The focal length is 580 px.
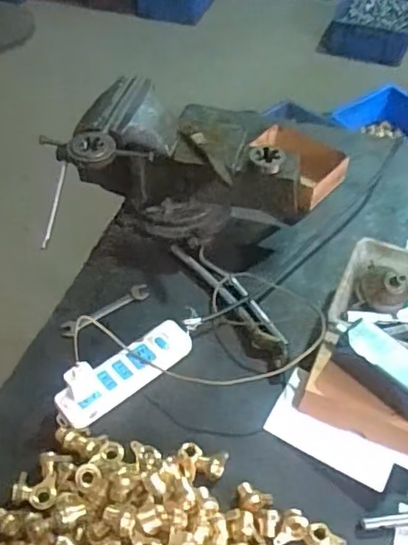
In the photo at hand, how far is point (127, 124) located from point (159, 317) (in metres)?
0.29

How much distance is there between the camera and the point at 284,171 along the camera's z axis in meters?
0.91

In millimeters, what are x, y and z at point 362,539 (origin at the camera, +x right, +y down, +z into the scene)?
(184, 315, 693)

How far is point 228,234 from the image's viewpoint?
3.336 ft

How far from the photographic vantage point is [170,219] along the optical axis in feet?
3.18

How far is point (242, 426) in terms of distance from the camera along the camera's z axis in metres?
0.77

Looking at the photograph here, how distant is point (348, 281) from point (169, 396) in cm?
29.9

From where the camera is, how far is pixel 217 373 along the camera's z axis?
2.734 ft

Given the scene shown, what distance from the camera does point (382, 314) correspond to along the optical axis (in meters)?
0.86

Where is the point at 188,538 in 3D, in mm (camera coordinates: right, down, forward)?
(-18, 287, 615)

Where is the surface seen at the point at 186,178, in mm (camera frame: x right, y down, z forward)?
(-32, -151, 959)

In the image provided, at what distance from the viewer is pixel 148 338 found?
0.82m

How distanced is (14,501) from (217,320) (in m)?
0.37

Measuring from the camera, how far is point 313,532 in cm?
67.3

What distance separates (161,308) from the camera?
88.3 centimetres

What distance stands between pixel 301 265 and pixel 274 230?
0.268ft
